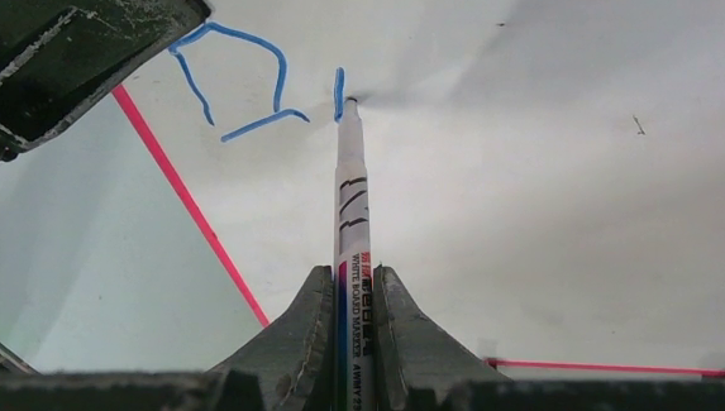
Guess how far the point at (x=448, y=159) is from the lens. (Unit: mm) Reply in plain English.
Its depth is about 215 mm.

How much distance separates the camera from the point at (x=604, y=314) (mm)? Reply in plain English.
304 mm, roughly.

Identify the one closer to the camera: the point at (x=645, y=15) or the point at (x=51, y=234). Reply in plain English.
The point at (x=645, y=15), it seems.

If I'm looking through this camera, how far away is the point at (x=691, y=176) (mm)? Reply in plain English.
Roughly 209 mm from the viewpoint.

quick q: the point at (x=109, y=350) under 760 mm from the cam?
Yes.

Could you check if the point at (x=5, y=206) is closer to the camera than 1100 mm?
Yes.

